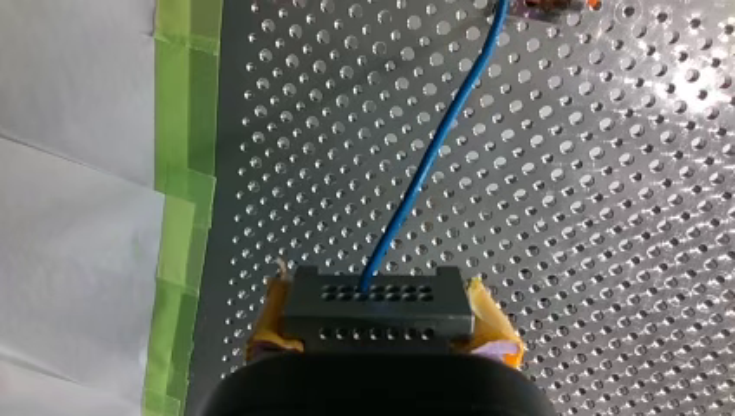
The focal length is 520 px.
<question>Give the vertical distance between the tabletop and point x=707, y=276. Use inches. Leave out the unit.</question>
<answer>0.0</answer>
